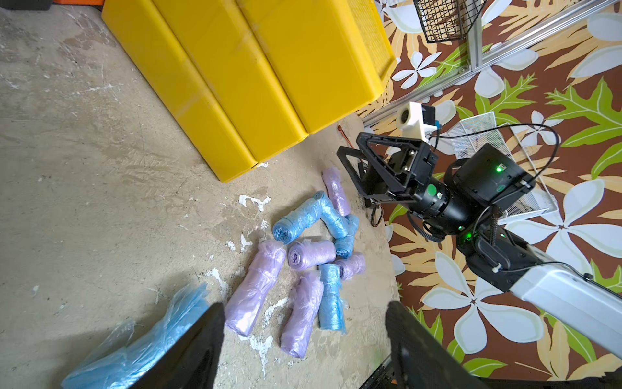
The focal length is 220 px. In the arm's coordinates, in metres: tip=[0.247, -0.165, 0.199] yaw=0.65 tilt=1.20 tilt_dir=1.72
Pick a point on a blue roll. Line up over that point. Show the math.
Blue roll: at (141, 340)
Going straight down, the gripper lands at: (148, 316)
Error right in the image ≈ -0.009 m
Error up in the image ≈ -0.016 m
Image right, in the arm's axes = (cos(yaw), sin(yaw)) = (cos(0.65), sin(0.65)) = (0.796, 0.605)
Image up, in the arm's axes = (-sin(yaw), cos(yaw)) = (-0.605, 0.796)
Move = error right × image right + error up × image up = -0.009 × (0.796, 0.605) + (-0.016) × (-0.605, 0.796) = (0.003, -0.018) m
Goal = tip + move = (0.247, -0.165) + (0.003, -0.018) = (0.250, -0.183) m
Length of the move = √(0.003² + (-0.018)²) = 0.018 m
Lined up before moving (within 0.02 m)? 0.018 < 0.02, so yes
